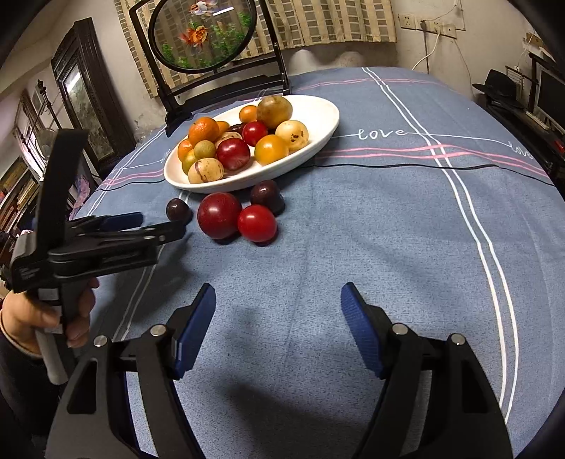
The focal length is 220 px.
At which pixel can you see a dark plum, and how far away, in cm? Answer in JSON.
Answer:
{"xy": [177, 210], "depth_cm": 21.6}

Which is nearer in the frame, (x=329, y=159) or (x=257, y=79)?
(x=329, y=159)

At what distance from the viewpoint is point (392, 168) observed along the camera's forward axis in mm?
193

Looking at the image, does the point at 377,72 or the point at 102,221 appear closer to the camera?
the point at 102,221

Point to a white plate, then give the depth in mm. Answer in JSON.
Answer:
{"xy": [319, 118], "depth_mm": 276}

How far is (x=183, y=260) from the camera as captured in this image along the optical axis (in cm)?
19.0

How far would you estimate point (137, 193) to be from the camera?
315mm

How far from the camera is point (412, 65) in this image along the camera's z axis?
0.707m

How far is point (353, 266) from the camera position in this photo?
0.142 m

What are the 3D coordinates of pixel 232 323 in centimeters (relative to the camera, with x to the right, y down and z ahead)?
(-3.2, 6.4, 13.8)

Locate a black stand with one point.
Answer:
(202, 33)

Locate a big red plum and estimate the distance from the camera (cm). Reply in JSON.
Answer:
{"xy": [219, 215], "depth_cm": 17.2}

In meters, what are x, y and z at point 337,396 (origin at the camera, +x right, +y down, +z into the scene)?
(0.032, 0.092, 0.092)

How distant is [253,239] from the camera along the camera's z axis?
17.1 cm

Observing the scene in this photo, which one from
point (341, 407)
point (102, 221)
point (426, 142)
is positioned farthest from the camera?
point (426, 142)

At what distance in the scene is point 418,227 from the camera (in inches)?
5.76

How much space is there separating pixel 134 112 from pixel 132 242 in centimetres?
172.8

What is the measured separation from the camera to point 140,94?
107.5cm

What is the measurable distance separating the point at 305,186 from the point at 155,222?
0.623 ft

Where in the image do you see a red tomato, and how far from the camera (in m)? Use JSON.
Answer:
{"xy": [257, 223], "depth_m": 0.165}

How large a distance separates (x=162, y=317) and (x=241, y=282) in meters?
0.077

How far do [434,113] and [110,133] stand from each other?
70.13 inches
